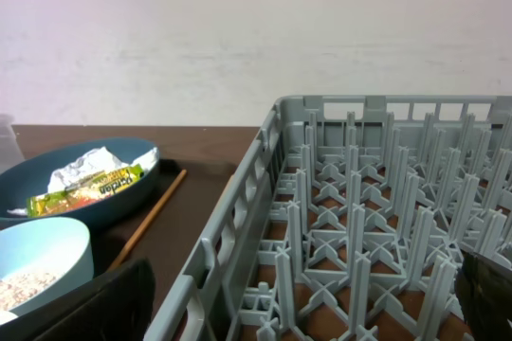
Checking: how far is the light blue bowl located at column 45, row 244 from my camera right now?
Roughly 30.9 centimetres.
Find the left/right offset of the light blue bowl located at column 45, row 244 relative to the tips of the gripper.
Left 26.0 centimetres.
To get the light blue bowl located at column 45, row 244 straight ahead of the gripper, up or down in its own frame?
Down.
